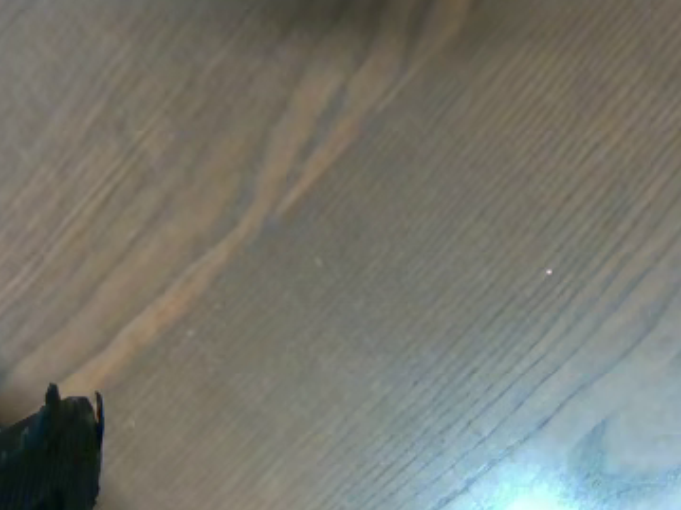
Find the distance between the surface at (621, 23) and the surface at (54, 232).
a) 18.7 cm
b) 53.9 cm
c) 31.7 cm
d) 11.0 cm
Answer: c)
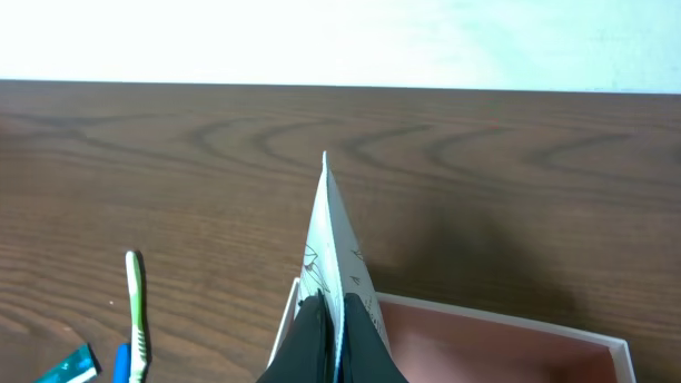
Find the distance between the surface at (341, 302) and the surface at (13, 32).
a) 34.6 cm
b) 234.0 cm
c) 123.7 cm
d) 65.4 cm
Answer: d)
